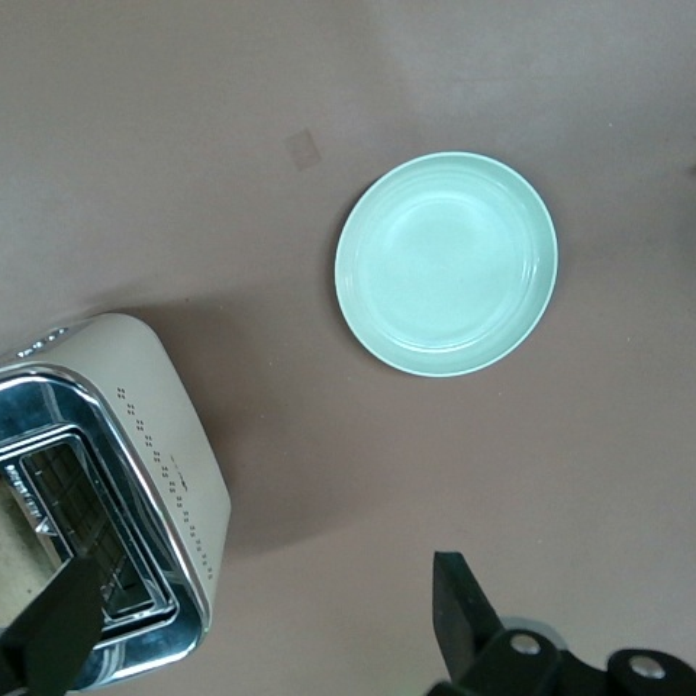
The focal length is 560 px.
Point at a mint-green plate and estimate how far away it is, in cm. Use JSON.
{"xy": [444, 271], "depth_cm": 51.5}
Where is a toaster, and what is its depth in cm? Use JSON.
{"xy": [80, 416], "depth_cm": 35.4}
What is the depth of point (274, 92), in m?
0.474
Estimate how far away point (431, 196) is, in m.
0.494
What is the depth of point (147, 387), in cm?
43.4
